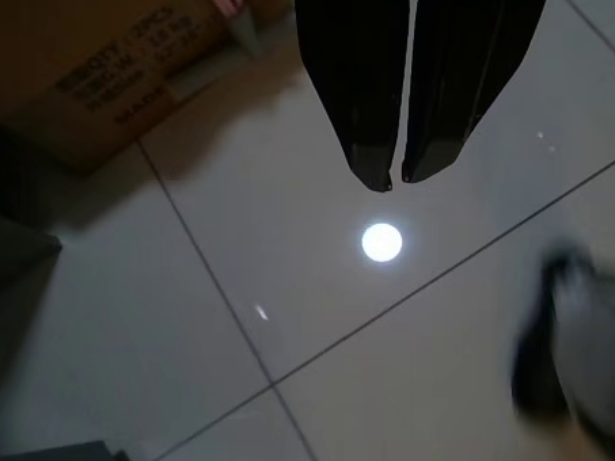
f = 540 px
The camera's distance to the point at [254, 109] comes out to 31 in.
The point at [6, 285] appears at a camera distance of 34 in.
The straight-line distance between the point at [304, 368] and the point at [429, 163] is 24 in.
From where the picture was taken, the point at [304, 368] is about 26 in away.
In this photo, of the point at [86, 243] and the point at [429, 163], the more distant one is the point at [86, 243].
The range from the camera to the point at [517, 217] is 25 in.
